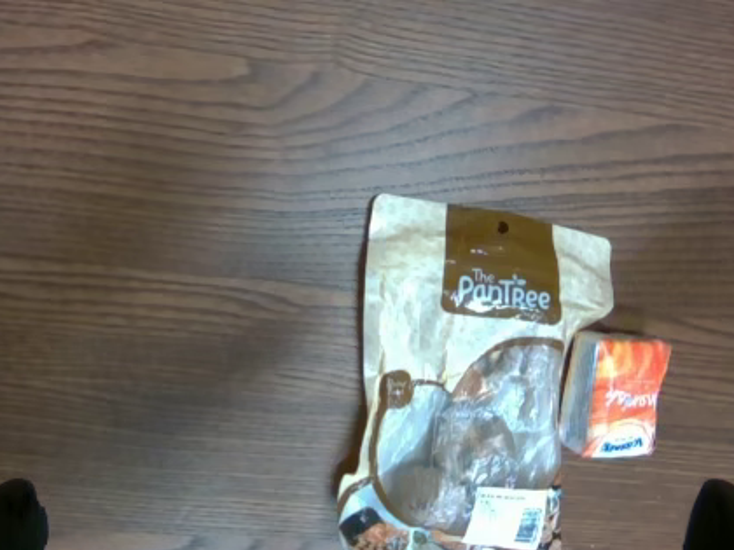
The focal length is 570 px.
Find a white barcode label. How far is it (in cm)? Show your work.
Pixel: (507, 517)
Edges: (501, 548), (508, 489)
Size in the image = √((508 − 501)² + (548 − 489)²) = 59 px
Physical size ≈ 3.6 cm
Depth = focal length × physical size ÷ size in the image = 570 × 3.6 ÷ 59 = 34.8 cm
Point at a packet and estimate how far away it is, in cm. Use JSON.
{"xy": [488, 280], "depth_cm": 32.0}
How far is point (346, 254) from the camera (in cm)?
33.6
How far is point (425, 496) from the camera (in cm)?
33.2
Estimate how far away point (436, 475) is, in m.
0.333
